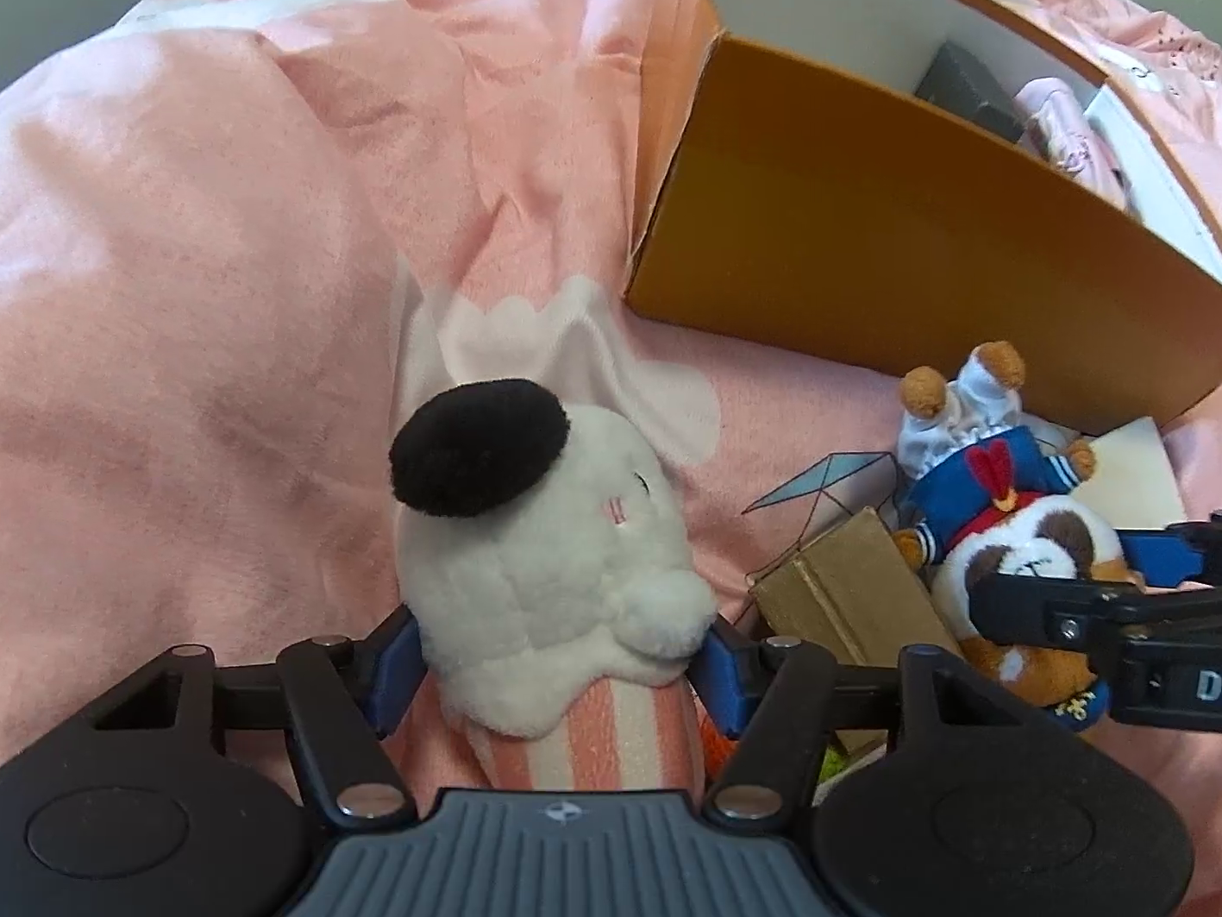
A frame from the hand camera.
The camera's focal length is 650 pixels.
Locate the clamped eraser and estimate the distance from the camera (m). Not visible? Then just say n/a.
n/a
